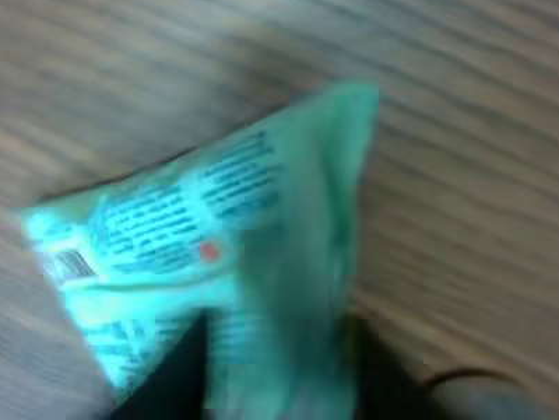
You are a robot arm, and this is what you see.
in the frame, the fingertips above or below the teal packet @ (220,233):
below
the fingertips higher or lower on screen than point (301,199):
lower
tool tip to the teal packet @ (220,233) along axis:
6.1 cm
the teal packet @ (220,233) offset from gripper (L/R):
left: 2.3 cm
